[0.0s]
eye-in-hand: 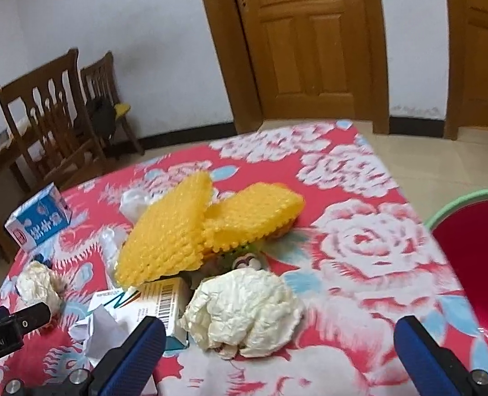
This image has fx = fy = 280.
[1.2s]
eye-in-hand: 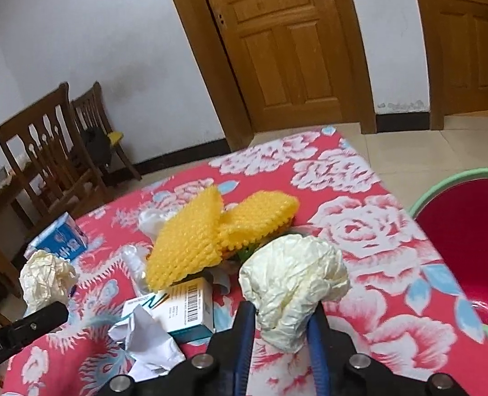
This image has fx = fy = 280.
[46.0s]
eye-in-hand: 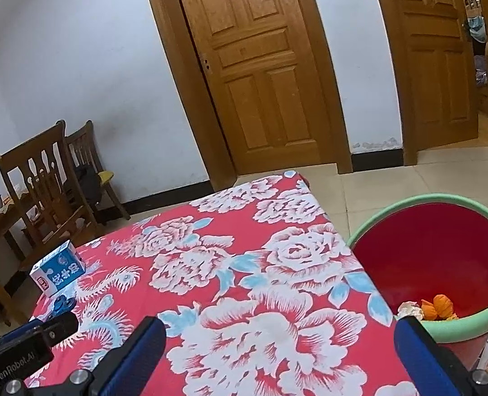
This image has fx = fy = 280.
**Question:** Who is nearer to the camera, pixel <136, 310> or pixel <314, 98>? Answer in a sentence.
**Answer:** In the depth comparison of pixel <136, 310> and pixel <314, 98>, the closer one is pixel <136, 310>.

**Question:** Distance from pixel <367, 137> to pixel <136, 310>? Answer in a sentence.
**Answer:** A straight line from pixel <136, 310> to pixel <367, 137> would be 165.7cm long.

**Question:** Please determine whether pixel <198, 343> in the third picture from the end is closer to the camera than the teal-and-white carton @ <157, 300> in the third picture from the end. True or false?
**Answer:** True.

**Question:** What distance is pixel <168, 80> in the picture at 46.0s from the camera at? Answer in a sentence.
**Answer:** From where the picture was taken, pixel <168, 80> in the picture at 46.0s is about 171.8cm away.

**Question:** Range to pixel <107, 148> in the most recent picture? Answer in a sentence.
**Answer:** In camera coordinates, pixel <107, 148> in the most recent picture has a depth of 208.0cm.

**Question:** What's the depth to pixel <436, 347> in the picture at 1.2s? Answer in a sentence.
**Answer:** The distance between the lens and pixel <436, 347> in the picture at 1.2s is 12.4cm.

